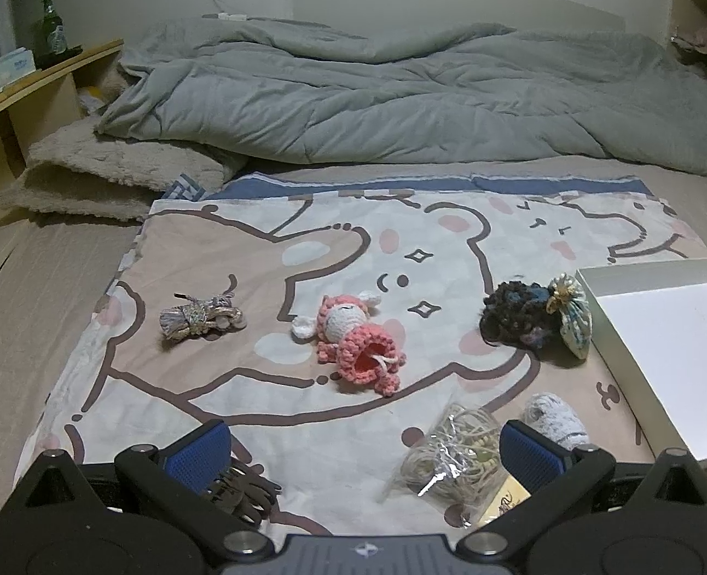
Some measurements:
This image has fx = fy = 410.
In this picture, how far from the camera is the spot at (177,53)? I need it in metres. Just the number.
0.807

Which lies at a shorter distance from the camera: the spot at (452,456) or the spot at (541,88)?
spot at (452,456)

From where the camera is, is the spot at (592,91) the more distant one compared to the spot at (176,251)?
yes

